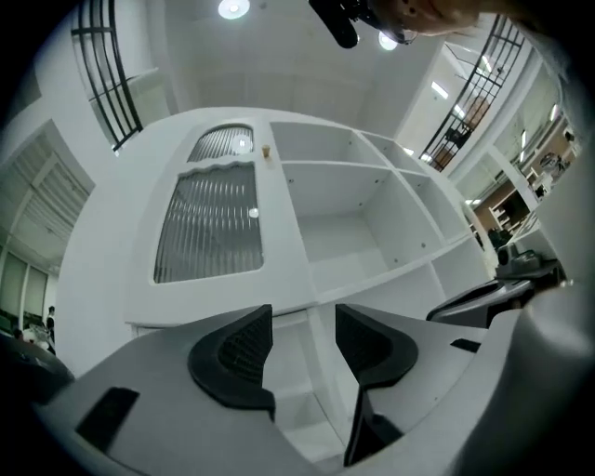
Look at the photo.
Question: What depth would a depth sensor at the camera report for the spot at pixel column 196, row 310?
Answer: 0.14 m

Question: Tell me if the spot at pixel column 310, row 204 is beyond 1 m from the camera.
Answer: No

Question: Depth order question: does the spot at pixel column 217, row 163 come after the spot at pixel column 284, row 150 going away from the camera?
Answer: No

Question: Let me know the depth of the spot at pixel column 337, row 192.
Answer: 0.46 m

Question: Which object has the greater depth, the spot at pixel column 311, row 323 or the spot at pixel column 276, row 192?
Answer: The spot at pixel column 276, row 192

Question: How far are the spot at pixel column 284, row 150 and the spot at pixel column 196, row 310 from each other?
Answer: 0.65 m

